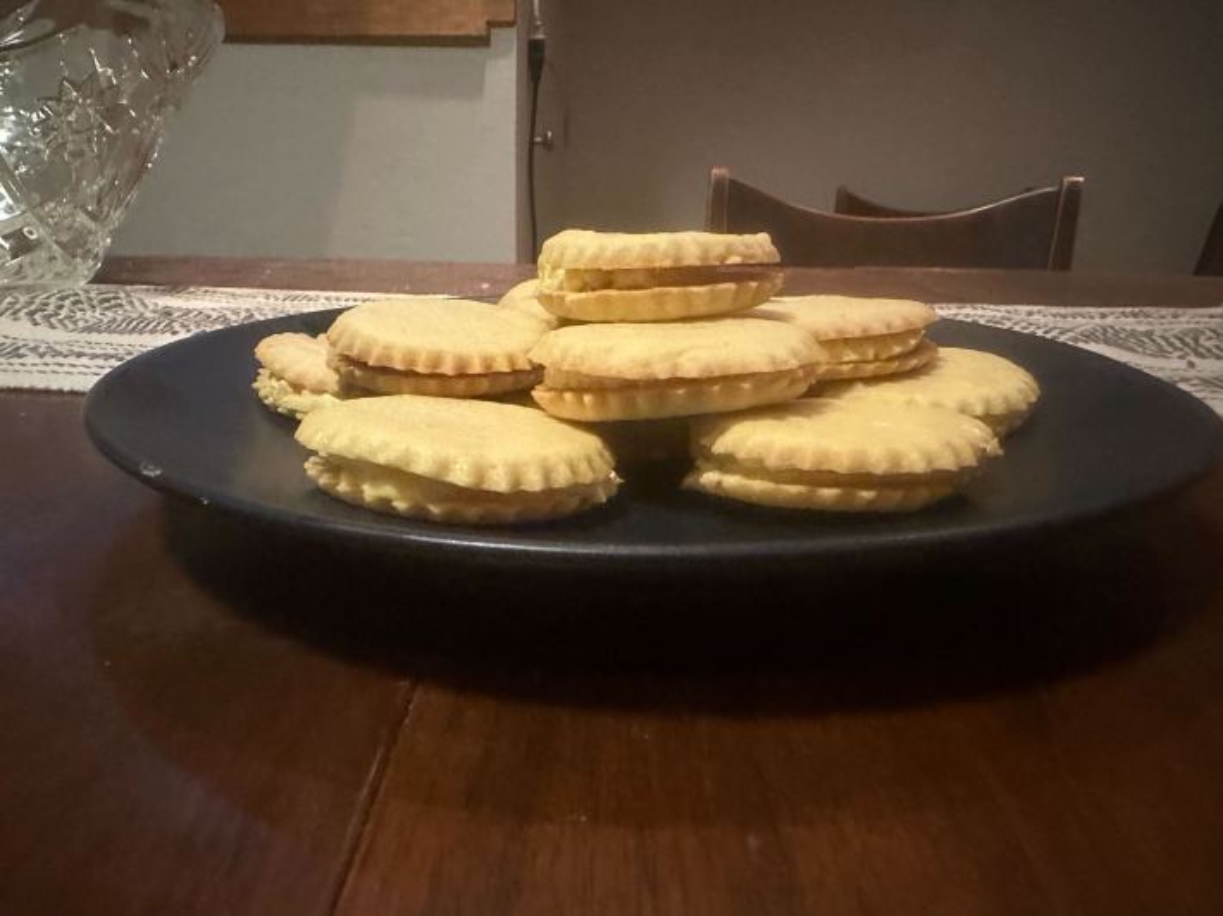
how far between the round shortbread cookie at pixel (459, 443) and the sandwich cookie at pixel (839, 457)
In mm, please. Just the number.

81

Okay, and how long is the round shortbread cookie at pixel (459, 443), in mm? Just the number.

67

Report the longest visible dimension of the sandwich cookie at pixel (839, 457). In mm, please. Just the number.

66

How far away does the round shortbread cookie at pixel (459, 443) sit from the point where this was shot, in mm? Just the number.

347

